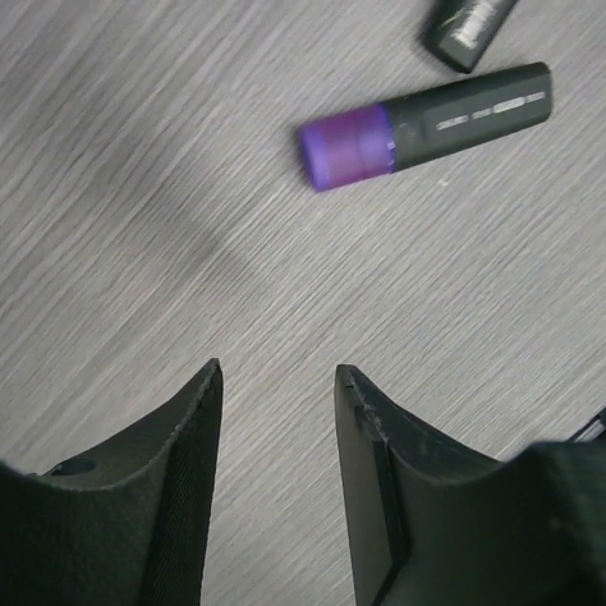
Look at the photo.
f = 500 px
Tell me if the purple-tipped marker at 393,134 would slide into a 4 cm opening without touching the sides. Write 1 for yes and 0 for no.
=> 1
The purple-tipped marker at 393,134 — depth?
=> Approx. 18.9 cm.
